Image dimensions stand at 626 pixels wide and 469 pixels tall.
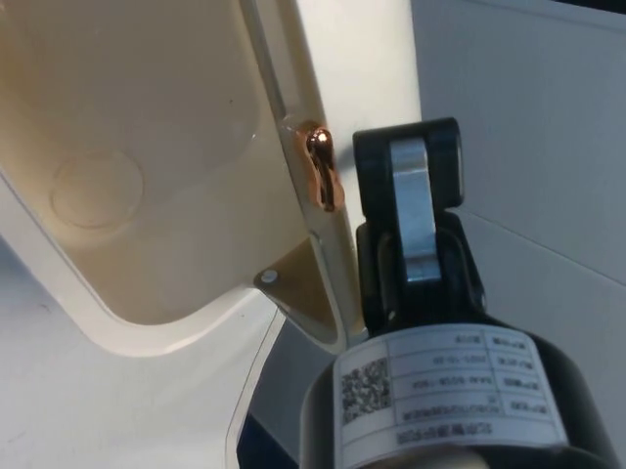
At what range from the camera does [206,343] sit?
0.632 m

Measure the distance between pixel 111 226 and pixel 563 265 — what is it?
873 millimetres

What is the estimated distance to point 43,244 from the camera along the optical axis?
325mm

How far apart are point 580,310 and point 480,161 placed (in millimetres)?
333

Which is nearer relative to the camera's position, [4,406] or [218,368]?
[4,406]

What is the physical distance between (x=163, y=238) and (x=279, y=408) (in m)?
1.265

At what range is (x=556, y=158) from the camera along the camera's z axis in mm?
1052

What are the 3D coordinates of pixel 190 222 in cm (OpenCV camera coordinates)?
(-10.7, -2.0, 50.9)

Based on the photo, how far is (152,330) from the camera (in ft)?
1.311

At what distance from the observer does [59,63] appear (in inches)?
16.74

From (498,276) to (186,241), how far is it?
0.858 m

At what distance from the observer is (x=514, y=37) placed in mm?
1041

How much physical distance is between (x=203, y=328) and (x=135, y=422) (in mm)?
248

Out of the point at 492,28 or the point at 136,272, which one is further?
the point at 492,28

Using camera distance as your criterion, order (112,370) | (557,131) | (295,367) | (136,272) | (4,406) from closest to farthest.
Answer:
1. (136,272)
2. (4,406)
3. (112,370)
4. (557,131)
5. (295,367)

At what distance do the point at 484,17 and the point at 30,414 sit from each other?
95.4cm

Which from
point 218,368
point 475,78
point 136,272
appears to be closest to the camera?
point 136,272

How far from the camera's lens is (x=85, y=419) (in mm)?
573

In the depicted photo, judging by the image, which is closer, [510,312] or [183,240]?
[183,240]

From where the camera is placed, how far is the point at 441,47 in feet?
3.799

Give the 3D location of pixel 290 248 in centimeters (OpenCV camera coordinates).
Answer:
(-1.9, 0.3, 45.5)

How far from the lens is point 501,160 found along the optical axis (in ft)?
3.711

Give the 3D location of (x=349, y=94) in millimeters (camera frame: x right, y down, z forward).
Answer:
(14, -63, 247)
